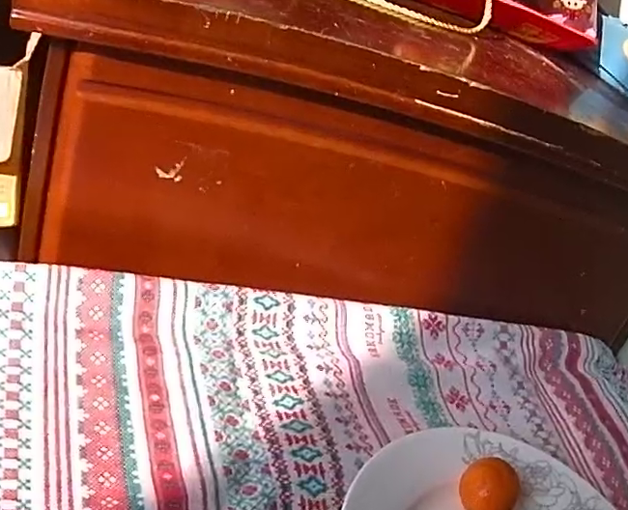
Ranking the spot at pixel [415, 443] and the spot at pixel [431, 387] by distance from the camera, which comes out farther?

spot at pixel [431, 387]

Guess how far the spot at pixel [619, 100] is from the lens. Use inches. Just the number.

22.5

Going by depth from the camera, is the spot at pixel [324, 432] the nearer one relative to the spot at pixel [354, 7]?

Yes

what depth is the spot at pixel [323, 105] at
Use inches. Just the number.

15.1

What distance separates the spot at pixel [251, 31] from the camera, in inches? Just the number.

13.3

